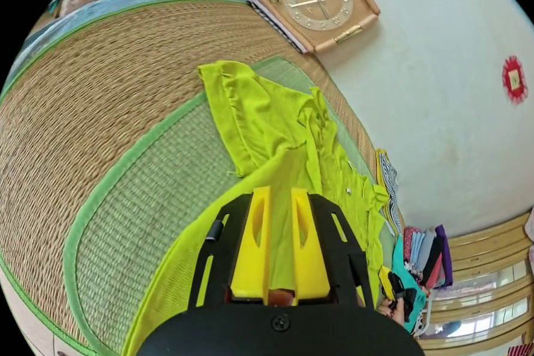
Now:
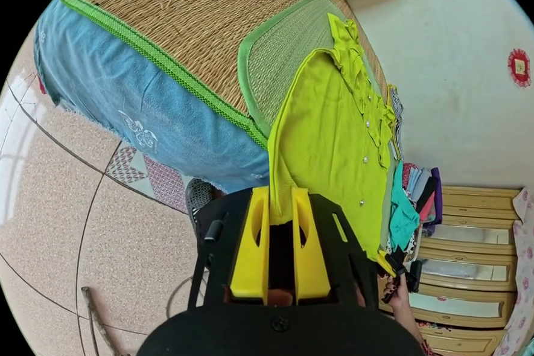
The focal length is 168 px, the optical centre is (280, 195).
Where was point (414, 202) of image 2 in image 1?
[419, 272]
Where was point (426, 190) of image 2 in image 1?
[432, 255]
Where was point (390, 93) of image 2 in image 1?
[379, 161]
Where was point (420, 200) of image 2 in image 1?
[426, 268]
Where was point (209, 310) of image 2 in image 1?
on the gripper
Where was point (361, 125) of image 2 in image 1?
hidden
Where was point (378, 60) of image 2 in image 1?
[362, 125]
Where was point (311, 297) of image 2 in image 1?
on the gripper
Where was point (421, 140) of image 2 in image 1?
[420, 201]
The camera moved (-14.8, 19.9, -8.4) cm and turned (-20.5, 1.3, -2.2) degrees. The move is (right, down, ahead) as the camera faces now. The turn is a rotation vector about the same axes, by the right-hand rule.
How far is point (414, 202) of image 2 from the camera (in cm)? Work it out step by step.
In image 1: (419, 272)
Lens distortion: too large to triangulate
Estimated depth ≈ 126.3 cm
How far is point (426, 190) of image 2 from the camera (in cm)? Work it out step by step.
In image 1: (432, 255)
Lens distortion: too large to triangulate
Estimated depth ≈ 124.0 cm
